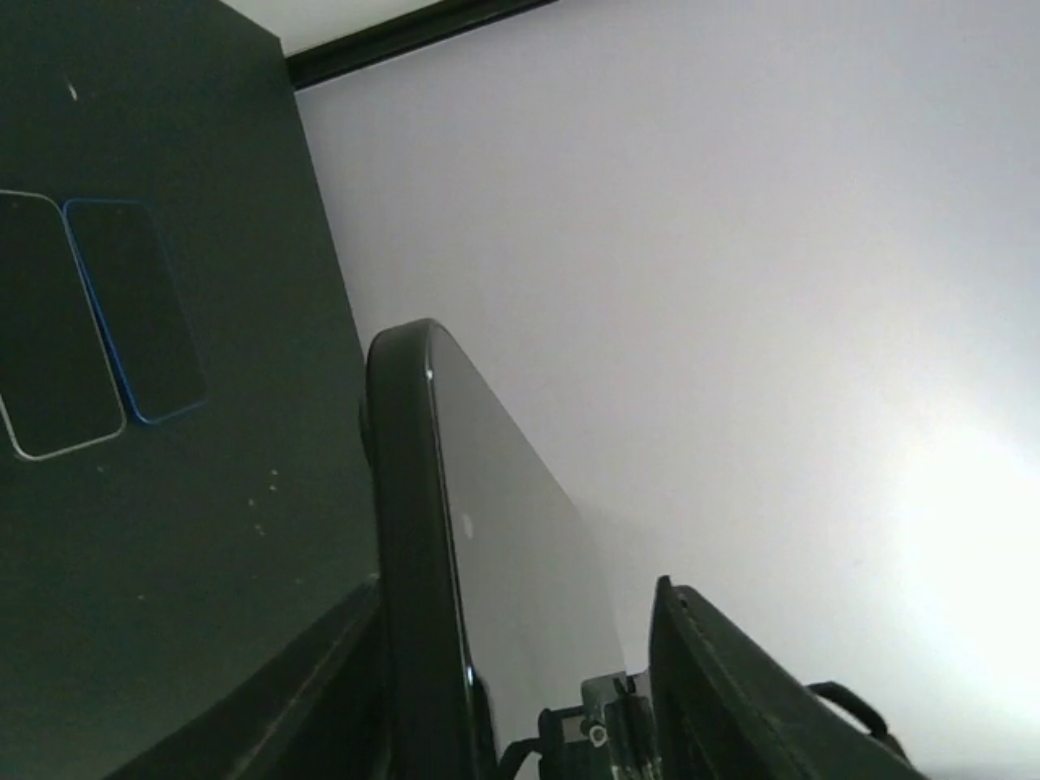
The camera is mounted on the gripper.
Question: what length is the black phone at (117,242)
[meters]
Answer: 0.149 meters

